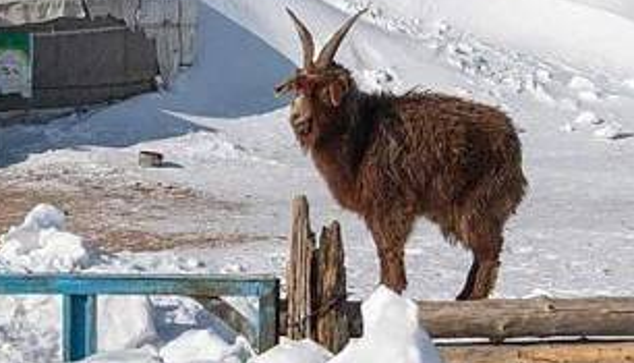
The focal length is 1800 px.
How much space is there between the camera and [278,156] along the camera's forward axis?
1961 cm

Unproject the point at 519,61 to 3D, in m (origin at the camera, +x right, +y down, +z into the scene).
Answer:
(3.18, -1.89, 28.37)

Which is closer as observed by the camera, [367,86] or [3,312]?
[3,312]

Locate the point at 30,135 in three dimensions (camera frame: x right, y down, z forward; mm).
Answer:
(-3252, -516, 20553)

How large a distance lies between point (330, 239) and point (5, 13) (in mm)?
16198

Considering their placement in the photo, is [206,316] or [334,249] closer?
[334,249]

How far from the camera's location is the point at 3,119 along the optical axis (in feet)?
69.0

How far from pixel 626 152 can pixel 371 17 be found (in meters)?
11.3

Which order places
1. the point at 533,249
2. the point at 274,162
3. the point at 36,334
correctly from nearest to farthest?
the point at 36,334 < the point at 533,249 < the point at 274,162

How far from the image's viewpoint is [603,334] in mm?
5205

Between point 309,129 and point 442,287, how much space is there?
241cm

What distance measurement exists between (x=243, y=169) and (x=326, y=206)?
3.57 metres

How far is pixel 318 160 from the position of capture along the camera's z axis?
8.37 metres

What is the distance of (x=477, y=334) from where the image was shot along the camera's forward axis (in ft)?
17.1

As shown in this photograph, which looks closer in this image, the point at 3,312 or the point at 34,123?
the point at 3,312

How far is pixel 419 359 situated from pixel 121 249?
8658 mm

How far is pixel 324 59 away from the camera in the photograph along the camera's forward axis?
8.58 m

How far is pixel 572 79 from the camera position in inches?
1056

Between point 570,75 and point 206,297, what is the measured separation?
22349 mm

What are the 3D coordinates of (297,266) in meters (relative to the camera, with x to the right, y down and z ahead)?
(-0.06, 0.25, 5.20)

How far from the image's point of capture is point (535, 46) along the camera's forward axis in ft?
101

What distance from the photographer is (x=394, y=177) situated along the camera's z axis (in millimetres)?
8292

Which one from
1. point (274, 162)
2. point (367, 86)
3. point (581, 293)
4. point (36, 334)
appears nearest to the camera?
point (36, 334)
